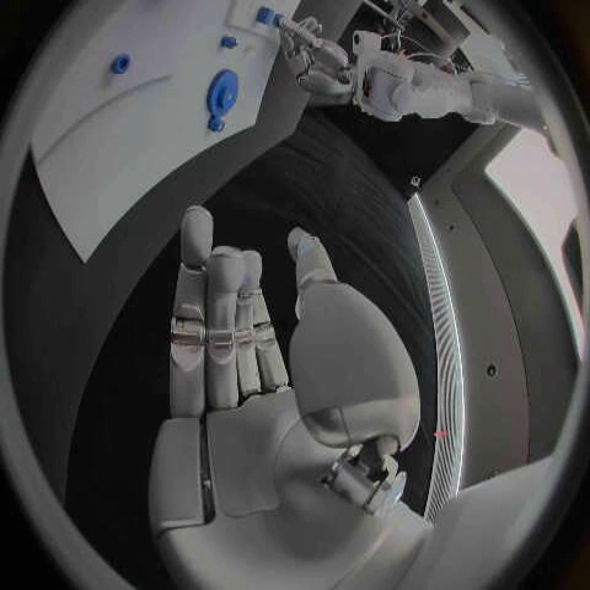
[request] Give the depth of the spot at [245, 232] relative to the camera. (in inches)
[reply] The depth is 28.9 in.
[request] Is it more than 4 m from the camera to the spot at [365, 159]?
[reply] No
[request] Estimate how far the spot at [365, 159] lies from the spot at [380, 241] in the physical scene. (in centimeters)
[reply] Around 157.3 cm, point to point.
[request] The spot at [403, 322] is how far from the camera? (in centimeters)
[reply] Its depth is about 104.8 cm.
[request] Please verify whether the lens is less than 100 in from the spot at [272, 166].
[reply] Yes
